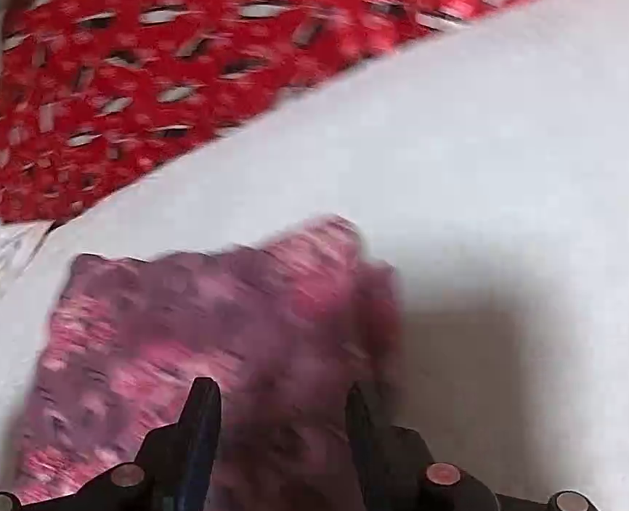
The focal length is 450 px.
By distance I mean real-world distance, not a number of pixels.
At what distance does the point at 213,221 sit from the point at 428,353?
8.38 inches

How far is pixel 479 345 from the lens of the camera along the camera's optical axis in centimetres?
17.3

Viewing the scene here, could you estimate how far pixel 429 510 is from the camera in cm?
7.0

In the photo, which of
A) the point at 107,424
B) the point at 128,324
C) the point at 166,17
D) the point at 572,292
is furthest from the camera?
the point at 166,17

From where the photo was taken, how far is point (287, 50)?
17.53 inches

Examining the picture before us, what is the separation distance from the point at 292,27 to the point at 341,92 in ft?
0.396

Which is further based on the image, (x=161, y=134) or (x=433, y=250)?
(x=161, y=134)

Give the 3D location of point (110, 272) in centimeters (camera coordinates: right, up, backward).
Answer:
(-13.2, -1.0, -26.7)

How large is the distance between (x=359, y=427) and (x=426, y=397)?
8.5 cm

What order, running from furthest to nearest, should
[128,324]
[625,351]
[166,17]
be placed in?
[166,17]
[128,324]
[625,351]

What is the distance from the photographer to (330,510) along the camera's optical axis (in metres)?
0.132

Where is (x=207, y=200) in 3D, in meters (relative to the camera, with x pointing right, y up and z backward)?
(-0.091, 0.047, -0.370)

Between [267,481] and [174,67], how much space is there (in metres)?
0.455

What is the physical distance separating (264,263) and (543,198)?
141mm

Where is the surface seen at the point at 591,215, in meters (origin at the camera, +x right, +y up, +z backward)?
(0.128, 0.019, -0.177)

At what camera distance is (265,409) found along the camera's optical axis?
0.164m

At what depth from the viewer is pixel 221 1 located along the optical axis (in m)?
0.401

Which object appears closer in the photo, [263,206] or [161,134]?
[263,206]

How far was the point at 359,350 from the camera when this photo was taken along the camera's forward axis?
0.560 ft

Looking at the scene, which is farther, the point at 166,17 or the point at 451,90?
the point at 166,17

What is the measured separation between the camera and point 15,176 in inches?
22.79

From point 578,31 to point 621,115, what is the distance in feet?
0.338

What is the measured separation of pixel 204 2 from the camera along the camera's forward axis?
40.1cm
